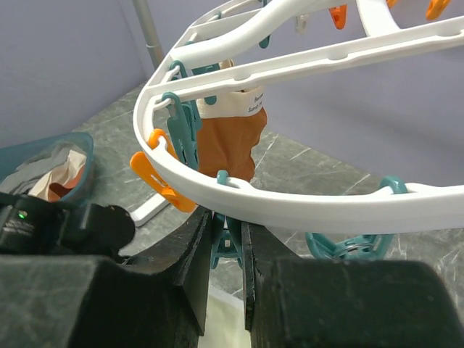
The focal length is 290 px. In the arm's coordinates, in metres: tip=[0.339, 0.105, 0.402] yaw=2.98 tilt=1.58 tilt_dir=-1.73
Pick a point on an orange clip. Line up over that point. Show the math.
Orange clip: at (141, 164)
Where the gripper would land: (262, 344)
Offset right in the image ≈ -0.050 m
Offset up in the image ≈ 0.027 m
Image right, in the arm's axes = (cos(yaw), sin(yaw)) = (cos(2.98), sin(2.98)) = (-0.987, 0.161)
Image up, in the arm's axes = (-sin(yaw), cos(yaw)) = (-0.161, -0.987)
Move = offset right · image right + offset up · image up = -0.050 · (-0.987, 0.161) + 0.027 · (-0.161, -0.987) = (0.045, -0.035) m
New position = tip + move = (0.339, 0.105) + (0.045, -0.035) = (0.384, 0.070) m
Length of the move = √(0.045² + (-0.035)²) = 0.057 m
Lined up before the move (within 0.02 m)? 0.057 ≥ 0.02, so no
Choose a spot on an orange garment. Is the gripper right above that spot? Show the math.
Orange garment: at (218, 146)
Where the gripper would land: (262, 344)
Offset right in the image ≈ -0.020 m
Offset up in the image ≈ 0.104 m
Image right, in the arm's axes = (cos(yaw), sin(yaw)) = (cos(2.98), sin(2.98)) = (-0.987, 0.161)
Image up, in the arm's axes = (-sin(yaw), cos(yaw)) = (-0.161, -0.987)
Move = offset right · image right + offset up · image up = -0.020 · (-0.987, 0.161) + 0.104 · (-0.161, -0.987) = (0.003, -0.106) m
New position = tip + move = (0.339, 0.105) + (0.003, -0.106) = (0.342, -0.001) m
Length of the move = √(0.003² + (-0.106)²) = 0.106 m
Lined up (within 0.02 m)? 0.106 ≥ 0.02, so no
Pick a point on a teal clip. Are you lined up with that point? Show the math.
Teal clip: at (226, 246)
Where the gripper would land: (262, 344)
Offset right in the image ≈ 0.000 m
Offset up in the image ≈ -0.021 m (as if seen from straight overhead; perspective puts the point's pixel above the landing spot)
Image right, in the arm's axes = (cos(yaw), sin(yaw)) = (cos(2.98), sin(2.98)) = (-0.987, 0.161)
Image up, in the arm's axes = (-sin(yaw), cos(yaw)) = (-0.161, -0.987)
Move = offset right · image right + offset up · image up = 0.000 · (-0.987, 0.161) + (-0.021) · (-0.161, -0.987) = (0.003, 0.021) m
New position = tip + move = (0.339, 0.105) + (0.003, 0.021) = (0.342, 0.126) m
Length of the move = √(0.003² + 0.021²) = 0.021 m
Lined up (within 0.02 m)? 0.021 ≥ 0.02, so no
